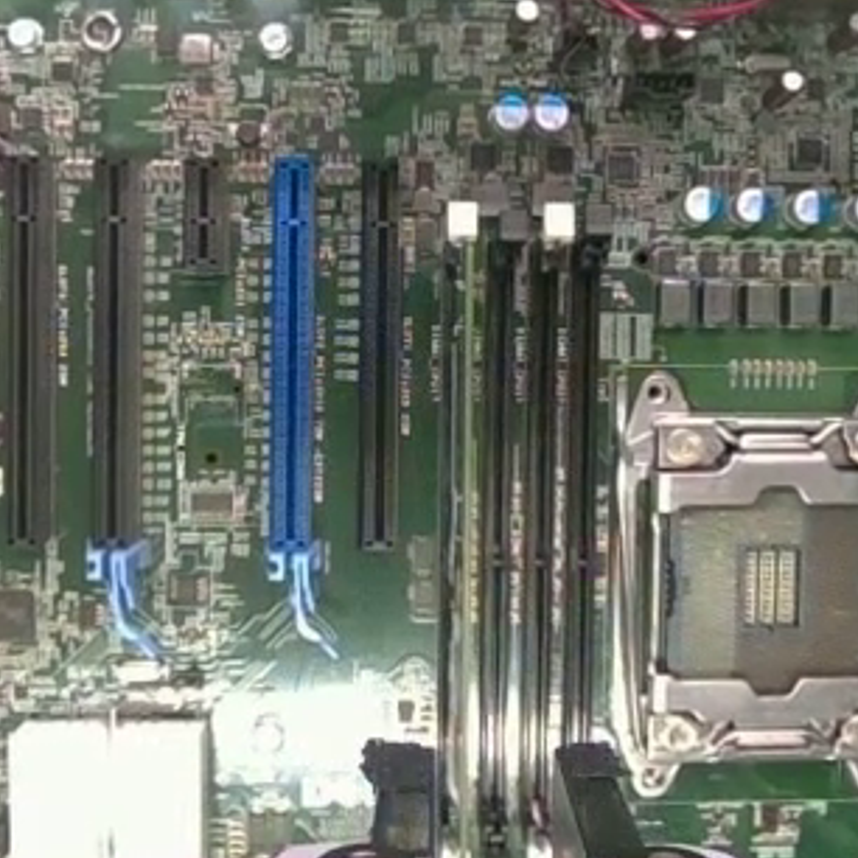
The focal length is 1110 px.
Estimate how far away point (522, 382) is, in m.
0.267
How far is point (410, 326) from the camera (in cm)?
26.6
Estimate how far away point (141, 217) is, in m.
0.262
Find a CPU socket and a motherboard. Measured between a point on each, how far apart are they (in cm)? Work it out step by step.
CPU socket: pixel (769, 587), depth: about 27.0 cm
Motherboard: pixel (489, 371), depth: about 26.7 cm
Offset in the image plane: about 8.7 cm
Depth offset = 27.0 - 26.7 = 0.3 cm
Total distance = sqrt(offset in the image plane^2 + depth offset^2) = sqrt(8.7^2 + 0.3^2) = 8.7 cm
